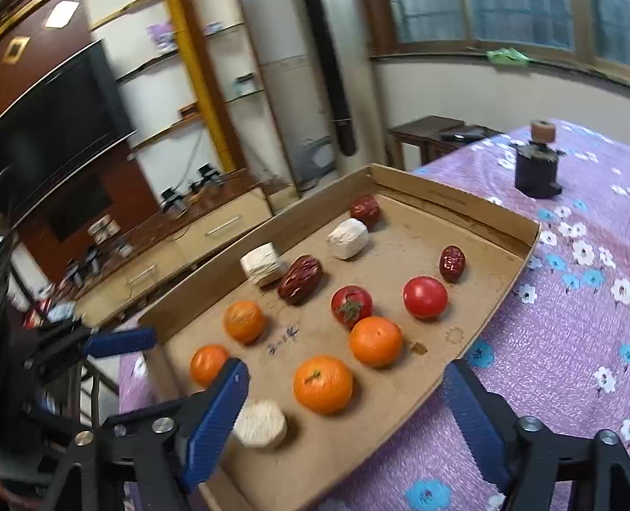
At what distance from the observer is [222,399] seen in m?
0.087

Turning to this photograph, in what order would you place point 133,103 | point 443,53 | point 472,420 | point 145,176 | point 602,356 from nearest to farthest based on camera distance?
point 472,420
point 602,356
point 443,53
point 133,103
point 145,176

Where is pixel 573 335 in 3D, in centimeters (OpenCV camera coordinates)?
(18.7, 5.5, 15.8)

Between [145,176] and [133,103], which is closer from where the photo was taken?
[133,103]

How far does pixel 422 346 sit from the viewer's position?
0.193m

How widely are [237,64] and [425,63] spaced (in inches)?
45.27

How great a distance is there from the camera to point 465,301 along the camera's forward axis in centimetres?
21.2

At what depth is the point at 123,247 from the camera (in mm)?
1601

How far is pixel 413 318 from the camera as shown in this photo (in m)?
0.212

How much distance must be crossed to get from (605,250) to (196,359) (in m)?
0.378

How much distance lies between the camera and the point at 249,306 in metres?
0.225

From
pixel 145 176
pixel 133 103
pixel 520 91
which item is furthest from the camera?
pixel 145 176

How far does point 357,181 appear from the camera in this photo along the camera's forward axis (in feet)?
1.100

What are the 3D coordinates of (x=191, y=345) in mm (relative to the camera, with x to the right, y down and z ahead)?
(-109, 76, 244)

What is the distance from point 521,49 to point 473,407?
1.643 m

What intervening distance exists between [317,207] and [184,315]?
17.1 centimetres

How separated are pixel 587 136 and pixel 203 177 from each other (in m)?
1.940

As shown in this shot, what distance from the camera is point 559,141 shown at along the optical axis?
0.404m

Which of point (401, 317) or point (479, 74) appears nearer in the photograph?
point (401, 317)

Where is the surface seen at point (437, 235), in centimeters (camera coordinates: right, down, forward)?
(11.6, -2.0, 27.4)

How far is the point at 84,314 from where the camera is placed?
146.7 cm

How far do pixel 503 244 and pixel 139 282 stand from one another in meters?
1.819

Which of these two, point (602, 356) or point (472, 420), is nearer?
point (472, 420)
